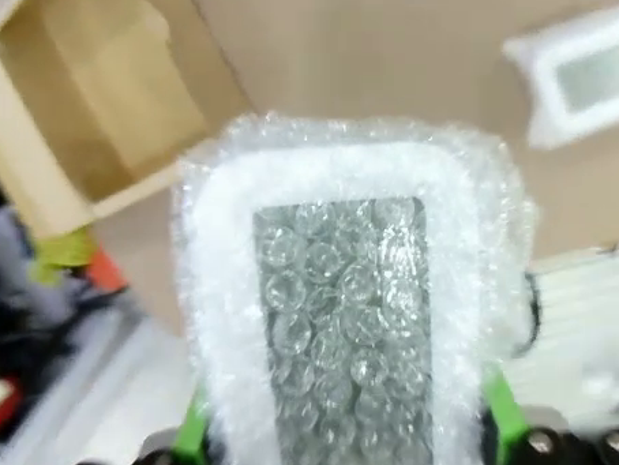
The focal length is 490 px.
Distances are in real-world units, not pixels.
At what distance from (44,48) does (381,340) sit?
0.54 meters

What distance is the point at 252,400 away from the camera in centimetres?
11.0

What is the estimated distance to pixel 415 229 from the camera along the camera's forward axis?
4.18 inches

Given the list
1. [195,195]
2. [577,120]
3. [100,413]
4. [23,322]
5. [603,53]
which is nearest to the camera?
[195,195]

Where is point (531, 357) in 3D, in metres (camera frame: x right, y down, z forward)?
(0.342, 0.196, 0.700)

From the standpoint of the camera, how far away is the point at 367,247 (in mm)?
107

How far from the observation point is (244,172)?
0.10m

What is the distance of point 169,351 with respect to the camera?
1796 mm

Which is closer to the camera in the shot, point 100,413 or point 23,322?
point 100,413

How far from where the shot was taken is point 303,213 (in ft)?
0.35

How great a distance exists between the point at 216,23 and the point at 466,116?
0.25 metres

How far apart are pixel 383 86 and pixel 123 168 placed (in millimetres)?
309

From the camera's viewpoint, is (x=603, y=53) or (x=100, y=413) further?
(x=100, y=413)

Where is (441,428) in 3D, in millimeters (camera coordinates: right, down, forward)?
(32, 48, 112)

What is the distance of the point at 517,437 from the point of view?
9.8 cm

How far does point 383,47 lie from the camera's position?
408 mm

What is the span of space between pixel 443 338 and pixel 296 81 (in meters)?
0.38
